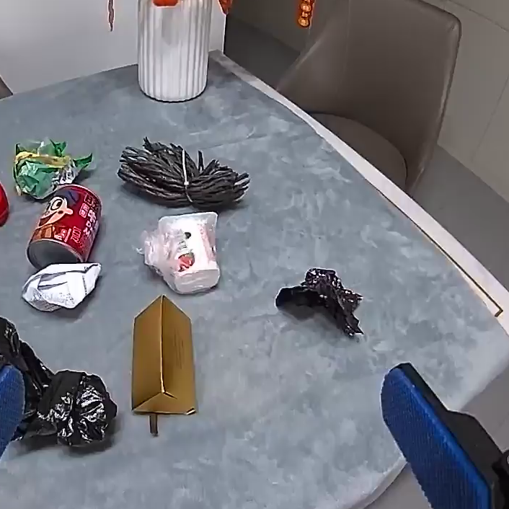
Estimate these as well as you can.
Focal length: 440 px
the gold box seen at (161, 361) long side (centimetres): 10.4
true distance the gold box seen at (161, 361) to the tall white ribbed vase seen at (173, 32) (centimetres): 49.7
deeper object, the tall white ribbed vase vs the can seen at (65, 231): tall white ribbed vase
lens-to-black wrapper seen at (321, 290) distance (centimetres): 43.5
